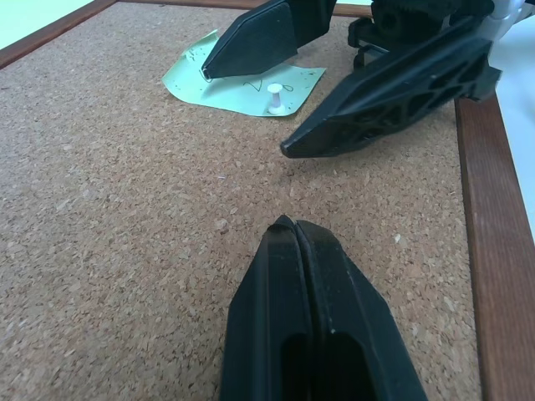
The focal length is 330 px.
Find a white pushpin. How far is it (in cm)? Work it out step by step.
Pixel: (277, 109)
Edges: (276, 83), (277, 114)
Span in pixels = sqrt((277 - 276)**2 + (114 - 83)**2) = 31 px
Real span ~ 1.4 cm
Depth = focal length * real span / span in pixels = 330 * 1.4 / 31 = 14.9 cm
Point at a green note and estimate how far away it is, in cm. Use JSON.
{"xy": [244, 95], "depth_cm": 16.3}
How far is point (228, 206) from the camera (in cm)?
11.6
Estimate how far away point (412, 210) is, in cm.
11.2
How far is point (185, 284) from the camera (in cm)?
9.7
